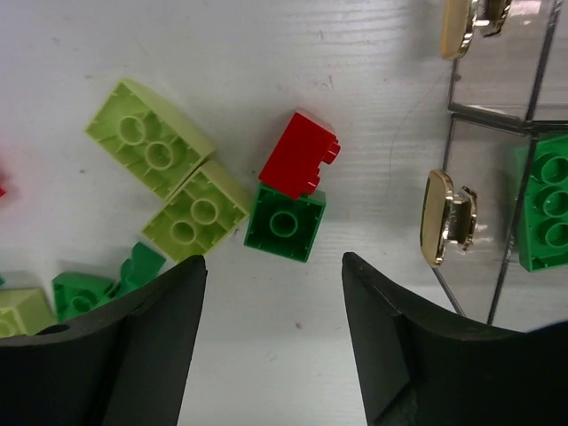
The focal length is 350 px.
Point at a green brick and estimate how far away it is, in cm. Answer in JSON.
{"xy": [140, 129], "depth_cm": 15.7}
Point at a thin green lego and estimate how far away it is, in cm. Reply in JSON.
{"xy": [206, 209], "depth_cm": 16.7}
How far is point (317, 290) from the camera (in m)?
0.199
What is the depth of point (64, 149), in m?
0.182
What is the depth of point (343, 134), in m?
0.167
